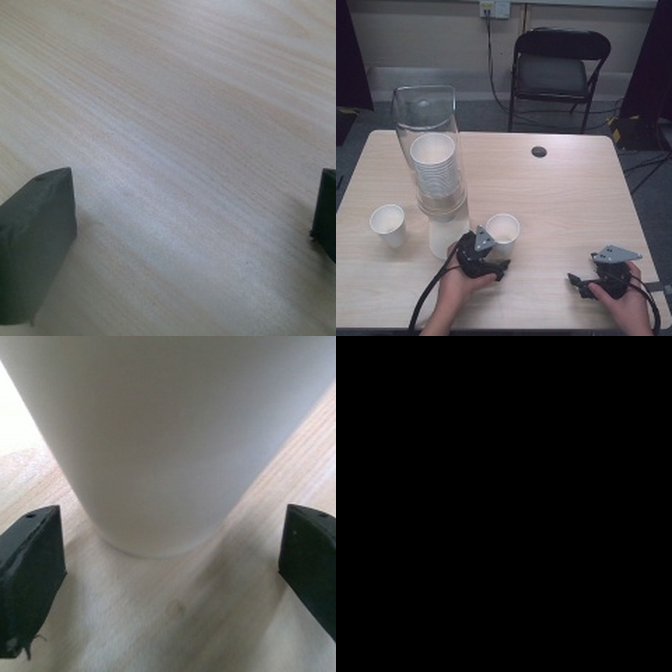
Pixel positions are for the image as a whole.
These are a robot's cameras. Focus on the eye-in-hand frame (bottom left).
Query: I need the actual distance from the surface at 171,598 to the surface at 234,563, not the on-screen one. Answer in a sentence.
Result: Between the surface at 171,598 and the surface at 234,563, the distance is 26 mm.
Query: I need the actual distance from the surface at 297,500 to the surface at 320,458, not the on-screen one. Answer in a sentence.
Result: Between the surface at 297,500 and the surface at 320,458, the distance is 27 mm.
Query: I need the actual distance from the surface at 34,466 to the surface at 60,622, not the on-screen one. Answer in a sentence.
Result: Between the surface at 34,466 and the surface at 60,622, the distance is 66 mm.
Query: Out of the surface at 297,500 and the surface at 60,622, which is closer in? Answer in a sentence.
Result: Of the two, the surface at 297,500 and the surface at 60,622, the one nearest the camera is the surface at 60,622.
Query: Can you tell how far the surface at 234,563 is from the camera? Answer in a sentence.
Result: The camera is separated from the surface at 234,563 by 108 mm.
